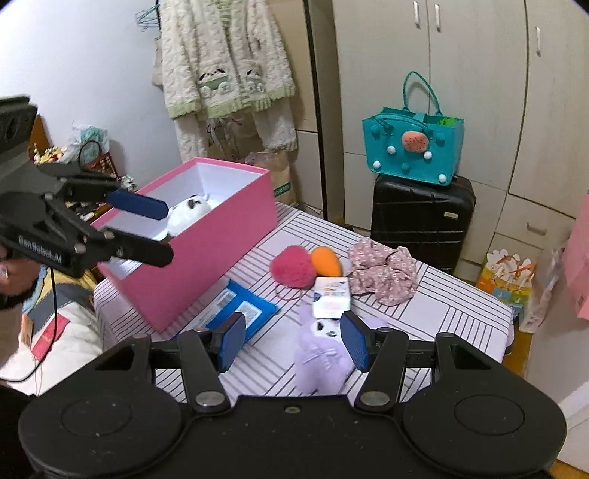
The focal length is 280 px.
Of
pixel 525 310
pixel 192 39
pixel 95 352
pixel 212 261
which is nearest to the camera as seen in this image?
pixel 212 261

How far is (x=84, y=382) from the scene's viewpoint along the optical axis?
0.051m

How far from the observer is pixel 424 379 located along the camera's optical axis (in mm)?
249

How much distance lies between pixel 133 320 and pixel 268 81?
103.6 centimetres

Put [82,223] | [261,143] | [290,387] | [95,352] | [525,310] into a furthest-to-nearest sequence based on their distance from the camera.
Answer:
[261,143]
[525,310]
[95,352]
[290,387]
[82,223]

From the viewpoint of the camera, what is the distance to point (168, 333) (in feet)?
1.085

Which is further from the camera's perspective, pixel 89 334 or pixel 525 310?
pixel 525 310

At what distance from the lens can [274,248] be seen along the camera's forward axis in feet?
1.458

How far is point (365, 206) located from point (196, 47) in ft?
3.127

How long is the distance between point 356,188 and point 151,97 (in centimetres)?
119.5

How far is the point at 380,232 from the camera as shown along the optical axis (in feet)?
3.154

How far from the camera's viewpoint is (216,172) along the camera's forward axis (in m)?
0.508

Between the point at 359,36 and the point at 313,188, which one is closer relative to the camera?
the point at 359,36

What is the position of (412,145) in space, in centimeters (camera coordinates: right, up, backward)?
(34.4, 27.9, -72.9)

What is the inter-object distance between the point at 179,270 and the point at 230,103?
0.832m

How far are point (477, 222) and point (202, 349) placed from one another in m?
1.139

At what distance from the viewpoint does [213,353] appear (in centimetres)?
9.6

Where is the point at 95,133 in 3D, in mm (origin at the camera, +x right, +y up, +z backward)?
(-939, 519, -1006)

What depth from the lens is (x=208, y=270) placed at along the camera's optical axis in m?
0.379

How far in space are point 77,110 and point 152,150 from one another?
530 mm

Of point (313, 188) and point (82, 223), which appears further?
point (313, 188)

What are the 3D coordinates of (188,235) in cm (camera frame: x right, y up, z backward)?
(-13.2, 0.7, -33.0)

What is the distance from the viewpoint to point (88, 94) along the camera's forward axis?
96.2 centimetres
